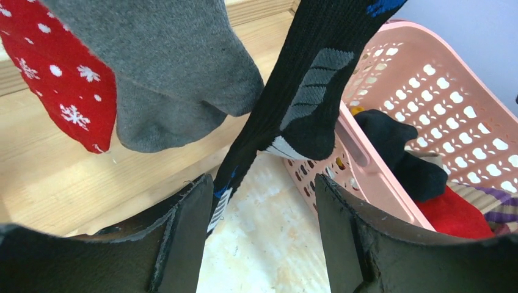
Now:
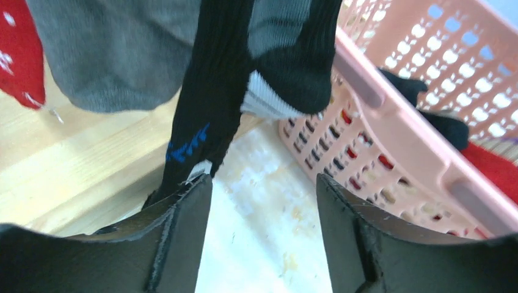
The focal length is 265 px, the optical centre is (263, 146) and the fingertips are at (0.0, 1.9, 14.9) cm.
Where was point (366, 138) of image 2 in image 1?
[354, 186]
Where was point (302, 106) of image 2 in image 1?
[312, 156]
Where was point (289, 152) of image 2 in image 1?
[290, 178]
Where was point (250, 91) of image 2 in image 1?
[274, 146]
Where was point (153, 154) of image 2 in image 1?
[176, 176]
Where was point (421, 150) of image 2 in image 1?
[394, 206]
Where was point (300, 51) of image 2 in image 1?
[313, 119]
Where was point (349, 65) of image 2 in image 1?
[346, 131]
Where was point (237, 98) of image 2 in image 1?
[262, 147]
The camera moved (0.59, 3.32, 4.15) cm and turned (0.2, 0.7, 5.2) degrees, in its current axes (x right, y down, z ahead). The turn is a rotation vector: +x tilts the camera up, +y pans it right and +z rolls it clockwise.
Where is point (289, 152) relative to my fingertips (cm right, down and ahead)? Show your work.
Same point in image 1: (290, 178)
Lens distortion: small
Corrected for the turn = (290, 178) rotated by (-0.2, -0.7, -5.2) degrees = (290, 176)
Disparity in y = 176 - 152 = 24 px
Pixels from centre = 176 - 146 = 30 px
Depth = (focal length * move down - pixels from centre * move ahead) / disparity = (265 * 3.32 - 30 * 4.15) / 24 = (879.8 - 124.5) / 24 = 755.3 / 24 = 31.5 cm
Right of the camera = (x - centre x) * depth / focal length = (289 - 263) * 31.5 / 265 = 3.1 cm
Down from the camera = (y - centre y) * depth / focal length = (152 - 146) * 31.5 / 265 = 0.7 cm
From the fingertips = (right, down, depth) - fingertips = (3.1, 0.7, 31.5) - (0.0, 1.9, 14.9) = (3.1, -1.2, 16.6) cm
Between the fingers? no
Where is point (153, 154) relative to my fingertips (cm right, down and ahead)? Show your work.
Same point in image 1: (176, 176)
Lens distortion: small
Corrected for the turn = (176, 176) rotated by (-0.2, -0.7, -5.2) degrees = (176, 185)
Disparity in y = 185 - 154 = 31 px
Pixels from centre = 185 - 146 = 39 px
Depth = (focal length * move down - pixels from centre * move ahead) / disparity = (265 * 3.32 - 39 * 4.15) / 31 = (879.8 - 161.85) / 31 = 717.95 / 31 = 23.2 cm
Right of the camera = (x - centre x) * depth / focal length = (153 - 263) * 23.2 / 265 = -9.6 cm
Down from the camera = (y - centre y) * depth / focal length = (154 - 146) * 23.2 / 265 = 0.7 cm
From the fingertips = (right, down, depth) - fingertips = (-9.6, 0.7, 23.2) - (0.0, 1.9, 14.9) = (-9.6, -1.2, 8.3) cm
Between the fingers? no
